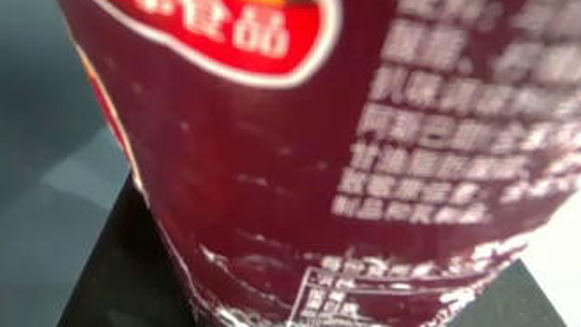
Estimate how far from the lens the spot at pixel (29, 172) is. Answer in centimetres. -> 27 centimetres.
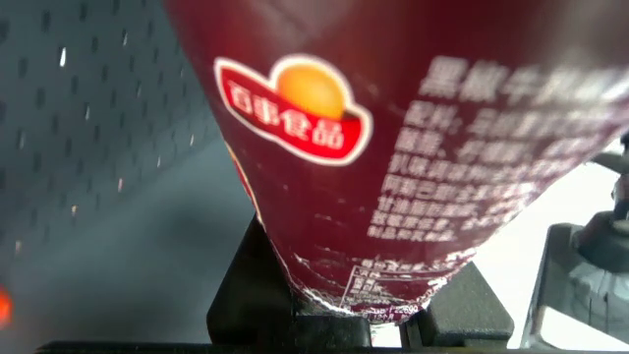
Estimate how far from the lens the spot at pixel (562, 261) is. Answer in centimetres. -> 47 centimetres.
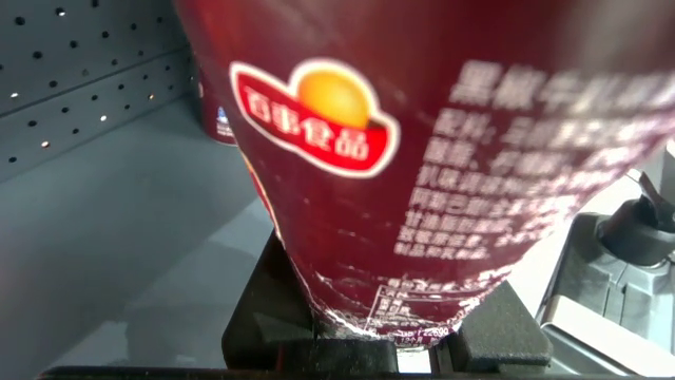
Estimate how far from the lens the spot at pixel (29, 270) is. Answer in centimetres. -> 23 centimetres.
